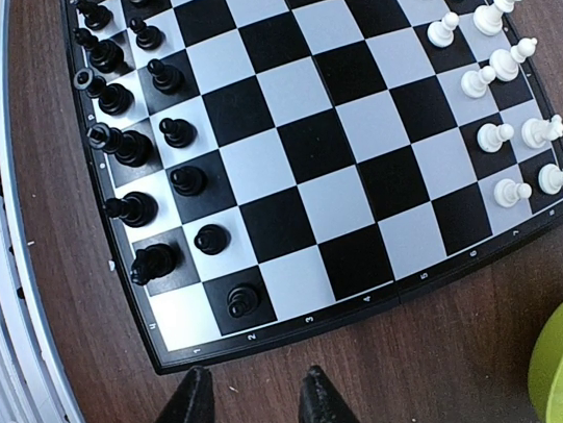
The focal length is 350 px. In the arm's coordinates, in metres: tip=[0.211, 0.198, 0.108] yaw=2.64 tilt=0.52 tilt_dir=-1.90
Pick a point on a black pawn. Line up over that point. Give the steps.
Black pawn: pixel (178, 132)
Where the gripper would land: (271, 313)
Gap right in the picture ≈ -0.044 m
Gap up in the picture ≈ 0.092 m
Picture right, in the arm's axes = (cos(yaw), sin(yaw)) = (cos(2.64), sin(2.64)) = (-0.877, 0.481)
Picture up, in the arm's axes = (-sin(yaw), cos(yaw)) = (-0.481, -0.877)
Move = gap right × picture right + gap up × picture up = -0.044 × (-0.877, 0.481) + 0.092 × (-0.481, -0.877) = (-0.006, -0.102) m
Goal = tip + move = (0.211, 0.198) + (-0.006, -0.102) = (0.205, 0.096) m
Length of the move = √((-0.006)² + (-0.102)²) = 0.102 m
Lined up to begin with (within 0.02 m)? 0.102 ≥ 0.02, so no
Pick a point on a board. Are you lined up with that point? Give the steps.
Board: pixel (352, 179)
Where the gripper would land: (271, 313)
Gap right in the picture ≈ 0.043 m
Gap up in the picture ≈ 0.068 m
Picture right, in the arm's axes = (cos(yaw), sin(yaw)) = (cos(2.64), sin(2.64)) = (-0.877, 0.481)
Picture up, in the arm's axes = (-sin(yaw), cos(yaw)) = (-0.481, -0.877)
Move = gap right × picture right + gap up × picture up = 0.043 × (-0.877, 0.481) + 0.068 × (-0.481, -0.877) = (-0.070, -0.039) m
Goal = tip + move = (0.211, 0.198) + (-0.070, -0.039) = (0.141, 0.159) m
Length of the move = √((-0.070)² + (-0.039)²) = 0.080 m
Lined up (within 0.02 m)? 0.080 ≥ 0.02, so no
